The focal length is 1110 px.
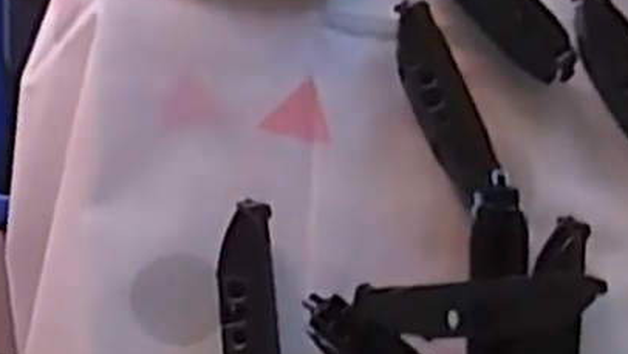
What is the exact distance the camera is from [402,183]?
40.2cm

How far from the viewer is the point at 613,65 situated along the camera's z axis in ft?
1.354

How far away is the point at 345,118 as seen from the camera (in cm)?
41.0

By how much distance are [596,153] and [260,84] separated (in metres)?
0.128

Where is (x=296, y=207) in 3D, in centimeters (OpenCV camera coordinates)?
(-0.6, 1.1, 39.5)

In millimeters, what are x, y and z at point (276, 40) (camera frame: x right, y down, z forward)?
(-14, -51, 419)

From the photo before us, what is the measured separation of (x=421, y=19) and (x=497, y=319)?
0.118 meters

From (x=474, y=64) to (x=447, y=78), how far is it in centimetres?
2.2

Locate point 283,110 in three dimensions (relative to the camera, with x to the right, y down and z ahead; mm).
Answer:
(-11, -24, 408)

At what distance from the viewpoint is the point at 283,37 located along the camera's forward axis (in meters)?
0.419

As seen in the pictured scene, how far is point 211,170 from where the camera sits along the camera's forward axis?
0.398m

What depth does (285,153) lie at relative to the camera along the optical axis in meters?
0.403

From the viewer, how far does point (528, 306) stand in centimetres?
35.7

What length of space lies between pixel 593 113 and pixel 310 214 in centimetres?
11.5

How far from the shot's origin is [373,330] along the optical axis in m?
0.359

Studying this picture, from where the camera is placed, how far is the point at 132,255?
1.268 feet

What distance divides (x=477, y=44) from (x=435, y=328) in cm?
12.1

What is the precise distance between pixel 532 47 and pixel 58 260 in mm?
191
